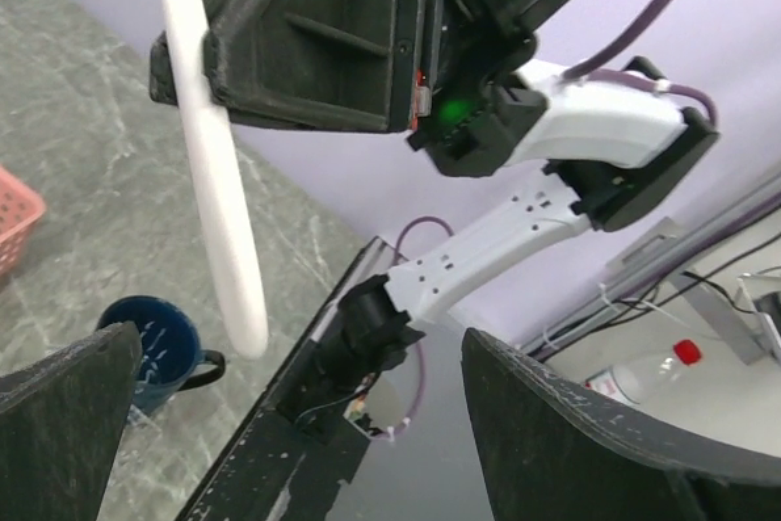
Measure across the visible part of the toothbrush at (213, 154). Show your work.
Real span: about 1.1 cm
Endpoints: (189, 160), (235, 150)
Apparent span = sqrt((235 - 189)^2 + (160 - 150)^2) = 47 px
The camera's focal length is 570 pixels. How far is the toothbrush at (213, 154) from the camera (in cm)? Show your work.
Depth = focal length * real span / apparent span = 570 * 1.1 / 47 = 13.3 cm
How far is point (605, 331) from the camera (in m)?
0.825
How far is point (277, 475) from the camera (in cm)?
56.1
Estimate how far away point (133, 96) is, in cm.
80.2
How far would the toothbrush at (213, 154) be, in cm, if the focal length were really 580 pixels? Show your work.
Depth = focal length * real span / apparent span = 580 * 1.1 / 47 = 13.6 cm
